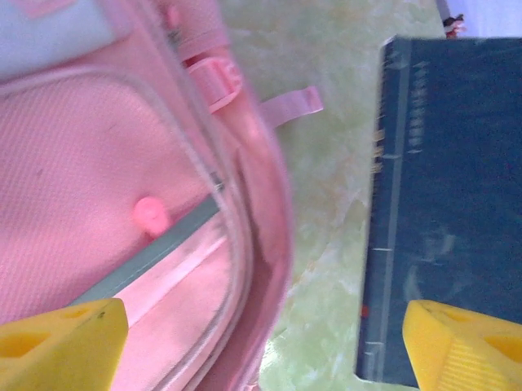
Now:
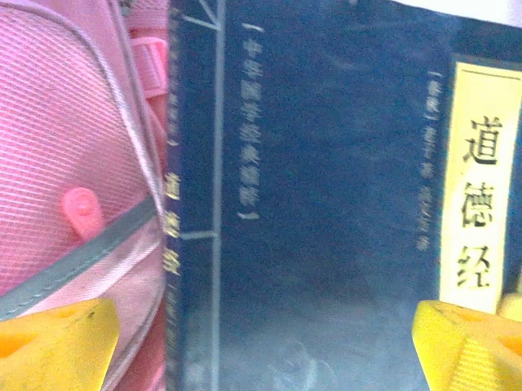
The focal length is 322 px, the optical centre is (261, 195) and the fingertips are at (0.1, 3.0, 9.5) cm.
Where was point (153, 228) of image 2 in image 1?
[218, 223]
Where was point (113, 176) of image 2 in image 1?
[174, 183]
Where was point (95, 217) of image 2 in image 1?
[163, 218]
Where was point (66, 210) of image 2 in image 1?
[136, 217]
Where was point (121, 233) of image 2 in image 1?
[185, 230]
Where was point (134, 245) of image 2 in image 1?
[201, 240]
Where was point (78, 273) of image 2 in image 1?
[152, 265]
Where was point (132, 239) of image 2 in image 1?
[197, 234]
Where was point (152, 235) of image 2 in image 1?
[219, 229]
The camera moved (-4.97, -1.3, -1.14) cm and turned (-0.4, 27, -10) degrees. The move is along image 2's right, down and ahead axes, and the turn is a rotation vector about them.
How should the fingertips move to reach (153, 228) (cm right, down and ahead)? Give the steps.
Same point in image 1: (218, 223)
Lens distortion: small
Without the rotation = (218, 223) rotated by (0.4, -27, 10) degrees = (34, 201)
Parallax in x = 34 - 153 = -119 px
Pixels from centre = 34 - 261 = -227 px
Depth = (focal length * move right - pixels from centre * move ahead) / parallax = (322 * (-4.97) - (-227) * (-1.14)) / (-119) = (-1600.34 - 258.78) / (-119) = -1859.12 / (-119) = 15.6 cm
Right of the camera = (x - centre x) * depth / focal length = (153 - 261) * 15.6 / 322 = -5.2 cm
Down from the camera = (y - centre y) * depth / focal length = (228 - 195) * 15.6 / 322 = 1.6 cm
From the fingertips = (right, down, depth) - fingertips = (-5.2, 1.6, 15.6) - (0.1, 3.0, 9.5) = (-5.3, -1.4, 6.1) cm
Between the fingers? no
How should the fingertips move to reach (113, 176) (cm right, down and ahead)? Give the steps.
Same point in image 1: (174, 183)
Lens distortion: small
Without the rotation = (174, 183) rotated by (0.4, -27, 10) degrees = (-24, 141)
Parallax in x = -24 - 113 = -137 px
Pixels from centre = -24 - 261 = -285 px
Depth = (focal length * move right - pixels from centre * move ahead) / parallax = (322 * (-4.97) - (-285) * (-1.14)) / (-137) = (-1600.34 - 324.9) / (-137) = -1925.24 / (-137) = 14.1 cm
Right of the camera = (x - centre x) * depth / focal length = (113 - 261) * 14.1 / 322 = -6.5 cm
Down from the camera = (y - centre y) * depth / focal length = (176 - 195) * 14.1 / 322 = -0.8 cm
From the fingertips = (right, down, depth) - fingertips = (-6.5, -0.8, 14.1) - (0.1, 3.0, 9.5) = (-6.6, -3.8, 4.6) cm
Between the fingers? no
